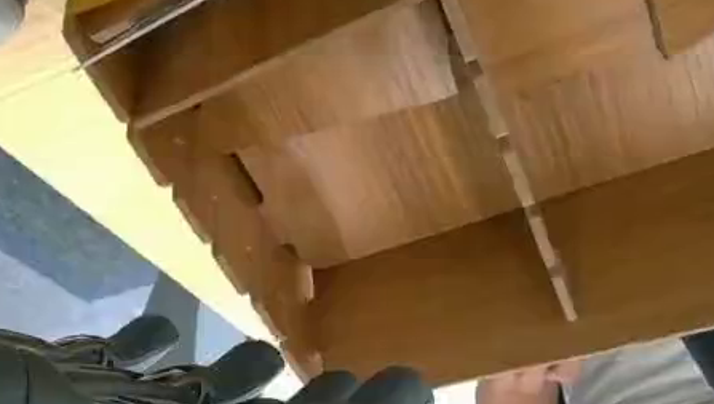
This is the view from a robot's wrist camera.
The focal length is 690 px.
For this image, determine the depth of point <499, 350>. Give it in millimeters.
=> Approximately 255mm
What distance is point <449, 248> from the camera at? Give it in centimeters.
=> Approximately 28.4cm
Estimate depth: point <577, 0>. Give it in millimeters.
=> Approximately 217mm
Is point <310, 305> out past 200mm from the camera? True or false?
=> True
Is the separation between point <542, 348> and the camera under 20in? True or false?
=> True
